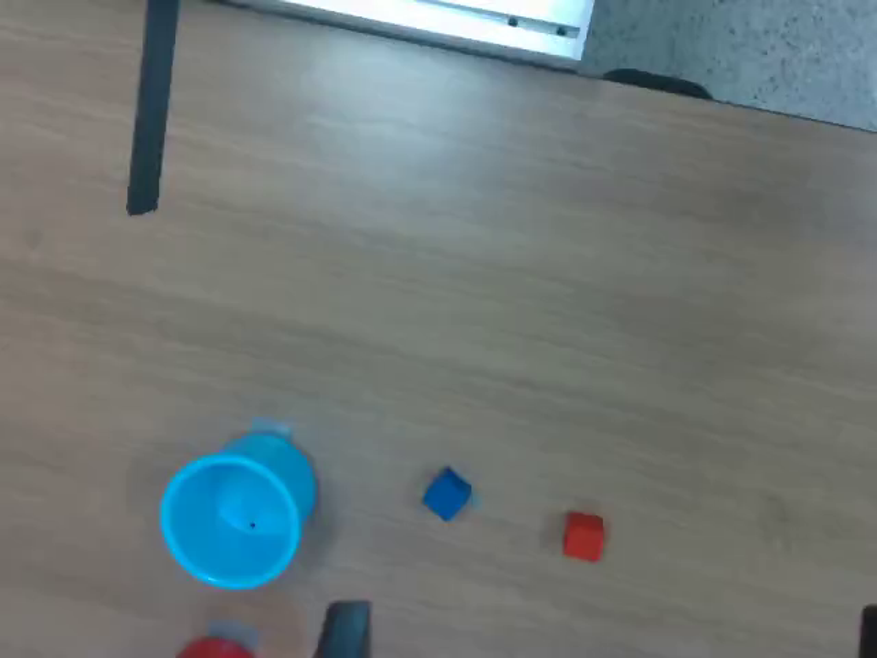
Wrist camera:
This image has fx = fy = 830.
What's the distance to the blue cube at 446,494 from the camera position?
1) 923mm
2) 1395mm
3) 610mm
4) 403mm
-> 3) 610mm
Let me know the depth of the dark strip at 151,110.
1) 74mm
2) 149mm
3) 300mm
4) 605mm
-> 4) 605mm
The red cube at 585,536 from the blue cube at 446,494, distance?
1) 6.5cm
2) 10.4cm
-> 2) 10.4cm
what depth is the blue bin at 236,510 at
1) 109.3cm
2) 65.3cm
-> 2) 65.3cm
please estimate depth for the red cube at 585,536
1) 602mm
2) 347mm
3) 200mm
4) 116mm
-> 1) 602mm
